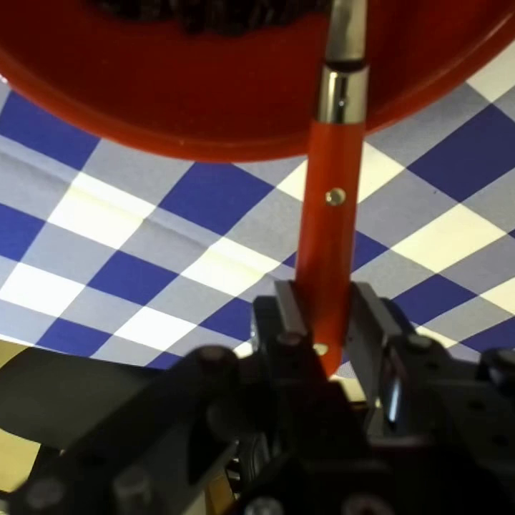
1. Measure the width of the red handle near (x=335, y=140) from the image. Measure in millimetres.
Around 16 mm
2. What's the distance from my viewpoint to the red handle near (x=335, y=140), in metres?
Around 0.14 m
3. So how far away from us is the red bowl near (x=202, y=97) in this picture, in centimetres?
Around 17 cm
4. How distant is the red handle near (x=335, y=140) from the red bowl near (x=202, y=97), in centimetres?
Around 5 cm
